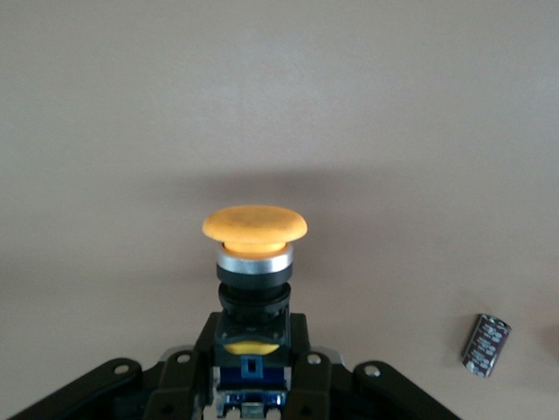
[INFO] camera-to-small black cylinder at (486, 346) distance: 0.36 meters.
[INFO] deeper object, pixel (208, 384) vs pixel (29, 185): Pixel (29, 185).
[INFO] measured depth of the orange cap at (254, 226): 0.14 meters.
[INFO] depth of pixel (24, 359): 0.38 meters.
